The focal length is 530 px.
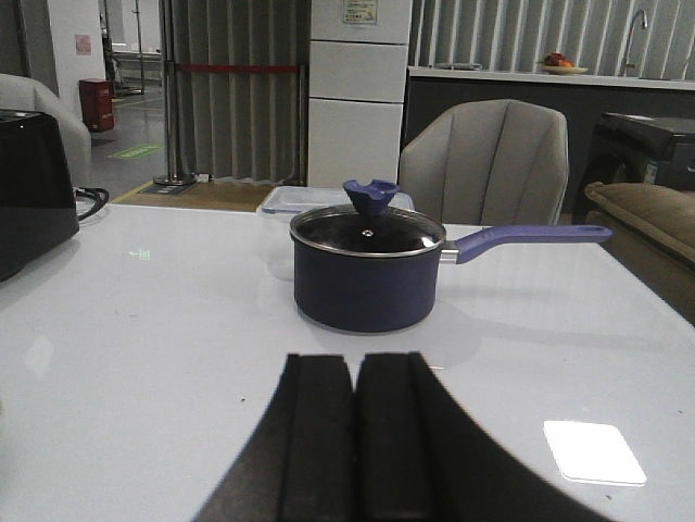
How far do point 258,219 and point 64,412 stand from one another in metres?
0.527

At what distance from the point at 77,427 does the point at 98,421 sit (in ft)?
0.047

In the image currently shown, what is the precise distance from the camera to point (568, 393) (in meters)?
0.474

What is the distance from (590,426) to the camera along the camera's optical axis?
431 millimetres

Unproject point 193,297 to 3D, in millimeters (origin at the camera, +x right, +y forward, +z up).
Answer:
(-173, 617, -56)

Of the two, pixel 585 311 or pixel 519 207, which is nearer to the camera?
pixel 585 311

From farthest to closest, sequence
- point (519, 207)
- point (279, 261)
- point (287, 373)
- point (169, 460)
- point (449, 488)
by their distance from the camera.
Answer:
point (519, 207) → point (279, 261) → point (169, 460) → point (287, 373) → point (449, 488)

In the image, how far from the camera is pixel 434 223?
613mm

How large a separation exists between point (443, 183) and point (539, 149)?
0.946ft

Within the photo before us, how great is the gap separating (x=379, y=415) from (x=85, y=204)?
0.946m

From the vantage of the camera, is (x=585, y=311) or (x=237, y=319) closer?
(x=237, y=319)

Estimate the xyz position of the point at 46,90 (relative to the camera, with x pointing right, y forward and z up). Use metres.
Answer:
(-0.938, 1.700, 0.496)

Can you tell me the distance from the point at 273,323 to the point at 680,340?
17.16 inches

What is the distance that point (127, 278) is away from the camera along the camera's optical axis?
2.155 feet

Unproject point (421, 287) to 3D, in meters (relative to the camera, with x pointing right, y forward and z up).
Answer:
(0.082, 0.561, -0.041)

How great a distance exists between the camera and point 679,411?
0.456 metres

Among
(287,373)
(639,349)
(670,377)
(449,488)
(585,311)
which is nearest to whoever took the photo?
(449,488)

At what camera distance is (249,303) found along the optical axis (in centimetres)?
60.8

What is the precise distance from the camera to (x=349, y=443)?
8.7 cm

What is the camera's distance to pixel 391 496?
0.078 m

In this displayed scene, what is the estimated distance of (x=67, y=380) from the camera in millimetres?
456

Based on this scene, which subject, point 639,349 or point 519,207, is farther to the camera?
point 519,207

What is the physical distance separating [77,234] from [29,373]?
1.236ft
